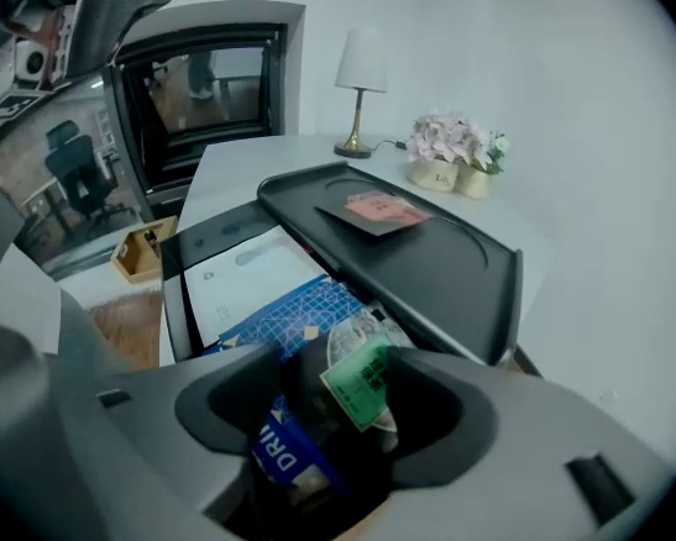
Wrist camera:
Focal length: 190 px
How far does the camera sit from the white sheet near (247, 282)? [centimeters] No need to be exact. Approximately 16 centimetres.
closer one? the spot at (449, 134) / the spot at (414, 304) The spot at (414, 304).
Which one is closer up, the spot at (325, 182) or the black two-level tray near (476, 300)? The black two-level tray near (476, 300).
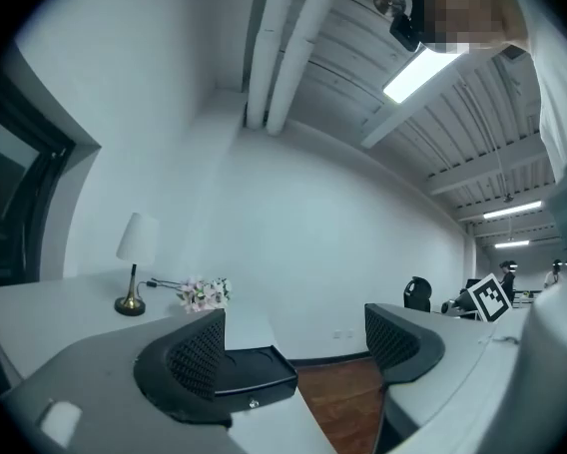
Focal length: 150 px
How far does the camera sit from the spot at (171, 207)? [centimeters] No need to be exact. Approximately 97 centimetres.
closer one? the spot at (297, 355) / the spot at (419, 228) The spot at (297, 355).
Which one is closer up, the spot at (350, 136) or the spot at (314, 272)? The spot at (314, 272).
